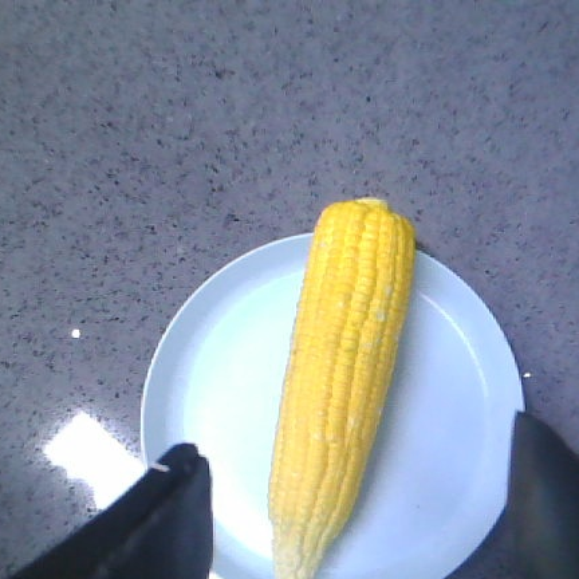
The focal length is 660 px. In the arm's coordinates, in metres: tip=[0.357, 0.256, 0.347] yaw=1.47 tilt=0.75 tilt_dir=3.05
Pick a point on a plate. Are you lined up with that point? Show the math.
Plate: at (433, 488)
Going straight down, the gripper lands at: (372, 544)
Gap right in the picture ~ 0.031 m
Gap up in the picture ~ 0.025 m
Picture right, in the arm's axes = (cos(yaw), sin(yaw)) = (cos(1.47), sin(1.47)) = (0.101, 0.995)
Picture up, in the arm's axes = (-sin(yaw), cos(yaw)) = (-0.995, 0.101)
Move = gap right * picture right + gap up * picture up = 0.031 * (0.101, 0.995) + 0.025 * (-0.995, 0.101) = (-0.022, 0.033) m
New position = tip + move = (0.357, 0.256) + (-0.022, 0.033) = (0.335, 0.289) m
Length of the move = sqrt((-0.022)**2 + 0.033**2) = 0.040 m
Lined up (within 0.02 m)? 0.040 >= 0.02, so no
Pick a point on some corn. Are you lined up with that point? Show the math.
Corn: at (353, 302)
Going straight down, the gripper lands at: (372, 544)
Gap right in the picture ~ -0.005 m
Gap up in the picture ~ 0.099 m
Picture right, in the arm's axes = (cos(yaw), sin(yaw)) = (cos(1.47), sin(1.47)) = (0.101, 0.995)
Picture up, in the arm's axes = (-sin(yaw), cos(yaw)) = (-0.995, 0.101)
Move = gap right * picture right + gap up * picture up = -0.005 * (0.101, 0.995) + 0.099 * (-0.995, 0.101) = (-0.099, 0.005) m
New position = tip + move = (0.357, 0.256) + (-0.099, 0.005) = (0.258, 0.261) m
Length of the move = sqrt((-0.099)**2 + 0.005**2) = 0.099 m
Lined up (within 0.02 m)? 0.099 >= 0.02, so no
